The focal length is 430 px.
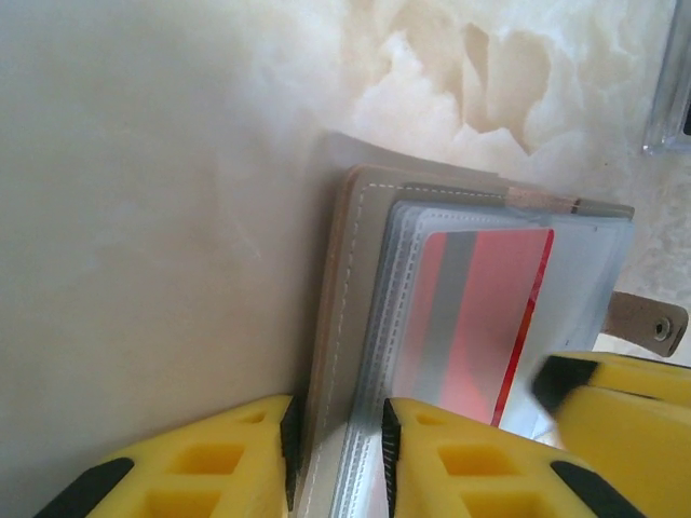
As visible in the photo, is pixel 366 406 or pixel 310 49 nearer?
pixel 310 49

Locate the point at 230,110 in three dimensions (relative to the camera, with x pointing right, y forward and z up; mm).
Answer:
(-17, 65, 24)

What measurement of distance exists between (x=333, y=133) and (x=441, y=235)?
1.18 inches

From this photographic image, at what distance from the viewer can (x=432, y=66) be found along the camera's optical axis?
8.8cm

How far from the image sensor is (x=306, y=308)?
0.286 ft

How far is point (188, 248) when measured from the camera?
6.8 centimetres

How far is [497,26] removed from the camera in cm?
9.7

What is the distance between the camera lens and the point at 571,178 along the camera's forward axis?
5.63 inches

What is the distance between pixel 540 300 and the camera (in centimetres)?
12.6

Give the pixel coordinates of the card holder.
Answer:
[351, 323]

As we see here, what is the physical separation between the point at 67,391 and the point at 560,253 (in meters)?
0.125

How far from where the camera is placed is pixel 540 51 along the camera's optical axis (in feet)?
0.362

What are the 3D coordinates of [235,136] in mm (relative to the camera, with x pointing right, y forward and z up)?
(-16, 67, 20)

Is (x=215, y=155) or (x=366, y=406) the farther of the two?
(x=366, y=406)

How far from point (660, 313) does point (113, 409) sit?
0.640 ft

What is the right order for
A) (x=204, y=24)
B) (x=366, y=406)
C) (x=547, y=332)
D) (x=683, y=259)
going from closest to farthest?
1. (x=204, y=24)
2. (x=366, y=406)
3. (x=547, y=332)
4. (x=683, y=259)

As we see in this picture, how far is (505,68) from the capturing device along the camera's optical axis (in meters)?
0.104

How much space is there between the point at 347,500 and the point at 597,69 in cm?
14.4
